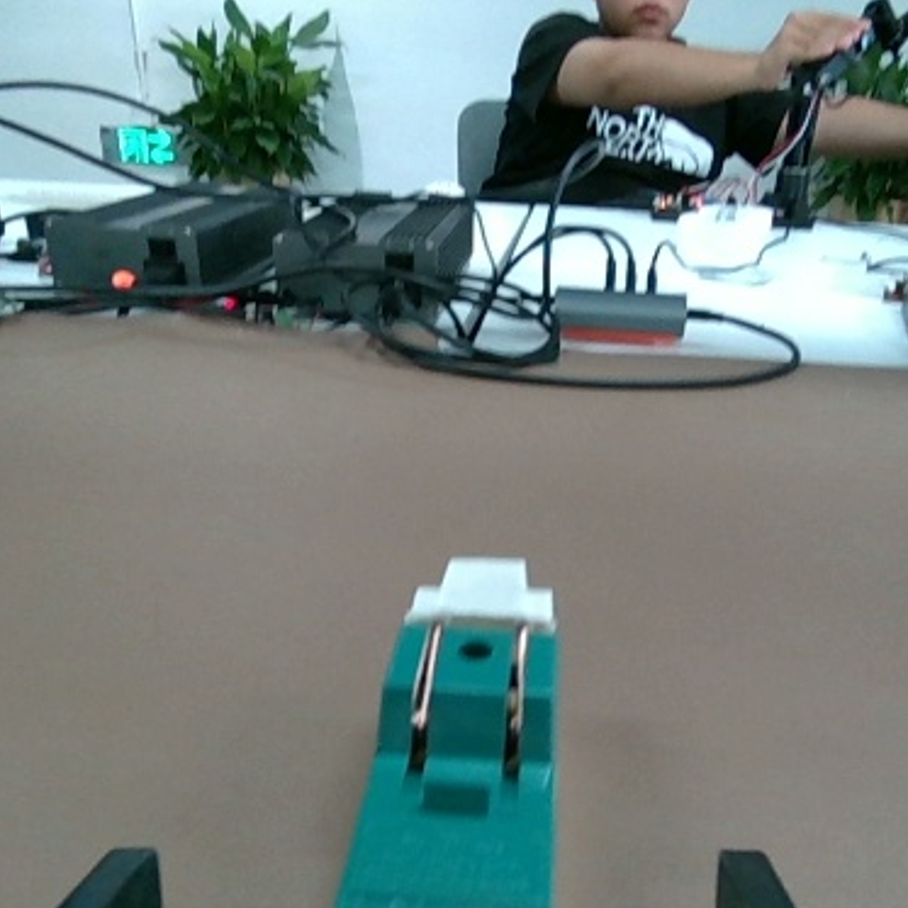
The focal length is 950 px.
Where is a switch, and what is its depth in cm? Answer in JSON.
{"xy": [446, 877], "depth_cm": 19.1}
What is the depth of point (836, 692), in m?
0.303
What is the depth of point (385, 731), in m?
0.222
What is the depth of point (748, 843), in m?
0.244
